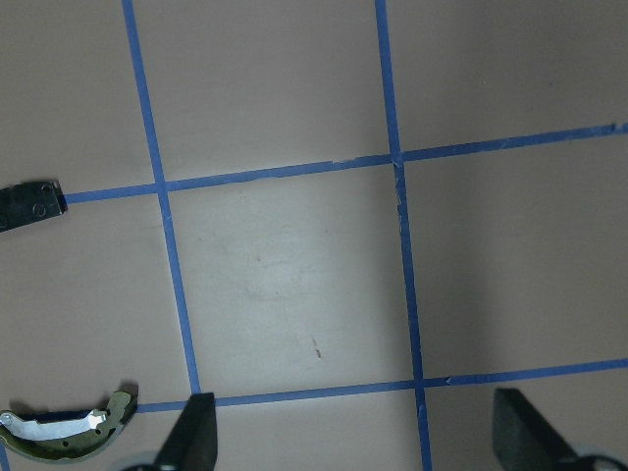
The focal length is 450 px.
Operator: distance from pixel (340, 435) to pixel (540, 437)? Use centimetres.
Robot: I get 42.1 cm.
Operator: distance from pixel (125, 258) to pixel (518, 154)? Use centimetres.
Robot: I get 41.4 cm.
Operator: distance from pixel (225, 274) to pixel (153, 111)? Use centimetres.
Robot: I get 17.9 cm.
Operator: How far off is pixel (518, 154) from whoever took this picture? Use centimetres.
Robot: Close to 44.3 cm.
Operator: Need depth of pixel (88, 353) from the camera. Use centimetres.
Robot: I'd say 50.0 cm.
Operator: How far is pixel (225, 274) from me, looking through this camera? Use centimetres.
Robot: 47.8 cm, roughly.
